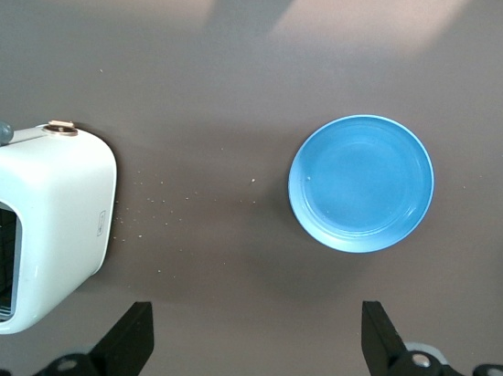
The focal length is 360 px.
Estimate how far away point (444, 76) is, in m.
0.474
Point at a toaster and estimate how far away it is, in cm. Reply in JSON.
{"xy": [49, 172], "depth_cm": 37.6}
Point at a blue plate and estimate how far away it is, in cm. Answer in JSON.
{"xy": [362, 176], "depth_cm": 50.4}
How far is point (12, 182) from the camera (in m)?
0.356
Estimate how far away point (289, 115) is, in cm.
49.3
